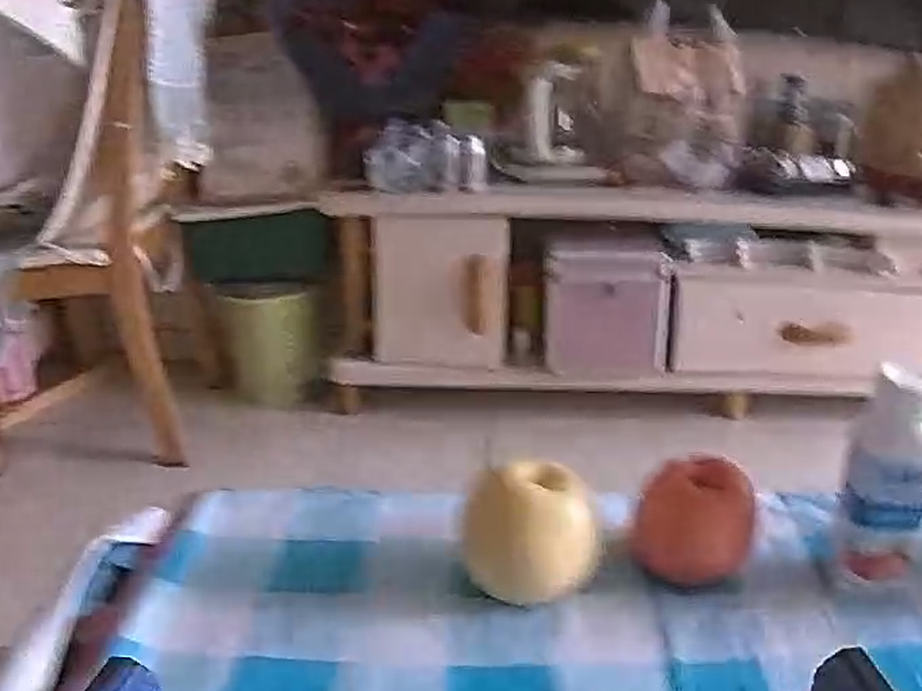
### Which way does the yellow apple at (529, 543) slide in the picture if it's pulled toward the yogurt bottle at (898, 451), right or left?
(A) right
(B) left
A

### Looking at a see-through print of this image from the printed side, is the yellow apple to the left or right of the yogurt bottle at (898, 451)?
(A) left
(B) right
A

